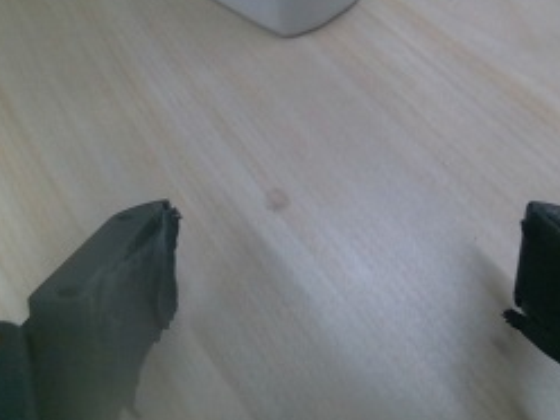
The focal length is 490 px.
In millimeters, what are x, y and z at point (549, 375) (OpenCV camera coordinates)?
(57, 35, 101)

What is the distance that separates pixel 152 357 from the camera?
0.109 m

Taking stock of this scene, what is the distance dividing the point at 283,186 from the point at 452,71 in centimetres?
6.0

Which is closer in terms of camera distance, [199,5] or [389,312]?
[389,312]

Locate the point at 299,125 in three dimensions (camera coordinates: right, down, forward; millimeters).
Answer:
(5, -23, 132)

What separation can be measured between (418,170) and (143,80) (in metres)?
0.082

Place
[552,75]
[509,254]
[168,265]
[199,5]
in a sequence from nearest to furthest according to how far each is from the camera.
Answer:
[168,265]
[509,254]
[552,75]
[199,5]

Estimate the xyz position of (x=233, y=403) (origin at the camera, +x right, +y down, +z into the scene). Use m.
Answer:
(-0.010, 0.040, 0.104)

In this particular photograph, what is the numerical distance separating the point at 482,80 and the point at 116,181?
0.103 m

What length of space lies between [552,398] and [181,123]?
0.110 metres

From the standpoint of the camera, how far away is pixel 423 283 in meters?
0.112

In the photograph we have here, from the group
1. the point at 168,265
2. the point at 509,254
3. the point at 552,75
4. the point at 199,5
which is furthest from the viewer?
the point at 199,5

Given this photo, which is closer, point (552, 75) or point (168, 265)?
point (168, 265)

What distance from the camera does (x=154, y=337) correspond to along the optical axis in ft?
0.295

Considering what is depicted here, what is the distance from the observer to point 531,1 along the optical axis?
145mm

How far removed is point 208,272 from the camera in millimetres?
117

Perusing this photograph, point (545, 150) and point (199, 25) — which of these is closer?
point (545, 150)

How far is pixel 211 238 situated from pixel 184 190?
0.61 inches

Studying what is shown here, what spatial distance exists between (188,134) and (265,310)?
0.053 m

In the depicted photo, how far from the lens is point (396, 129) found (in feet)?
0.425

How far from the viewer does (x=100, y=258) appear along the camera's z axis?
0.240 feet

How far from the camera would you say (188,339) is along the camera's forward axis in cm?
11.0

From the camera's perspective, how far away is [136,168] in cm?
13.0
